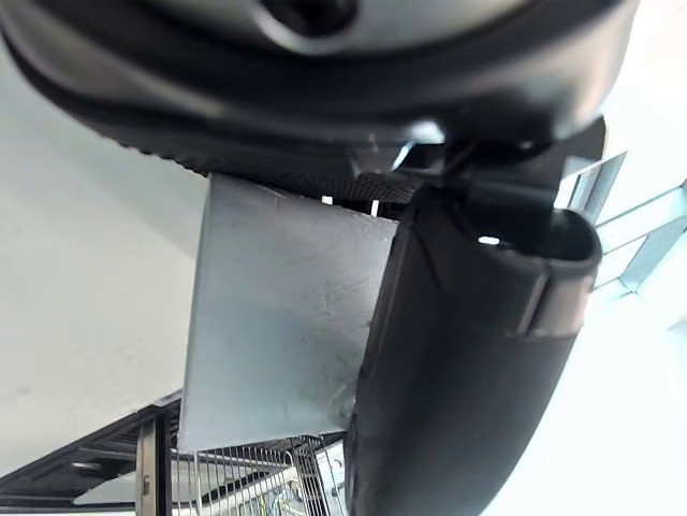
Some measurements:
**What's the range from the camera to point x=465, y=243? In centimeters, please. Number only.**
5.4

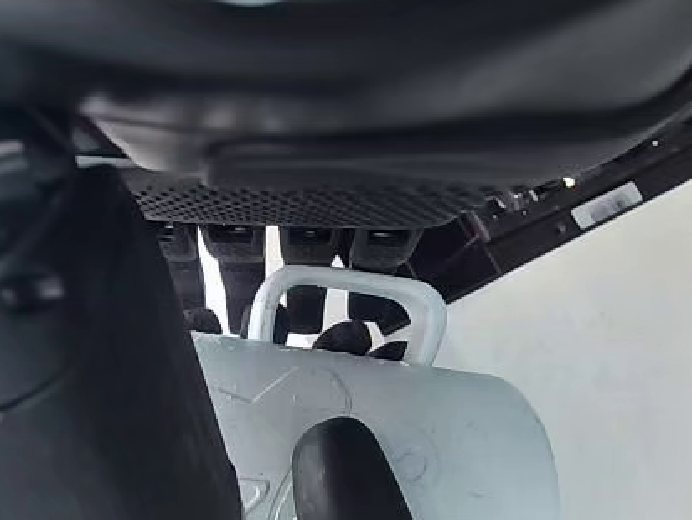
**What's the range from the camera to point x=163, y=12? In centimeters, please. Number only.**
4.4

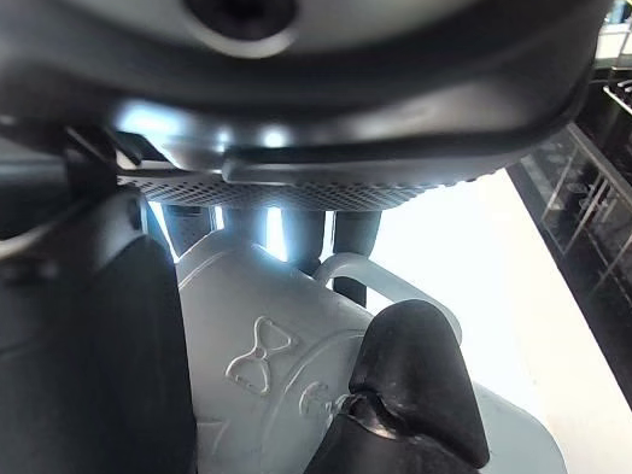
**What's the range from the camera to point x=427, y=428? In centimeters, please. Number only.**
7.4

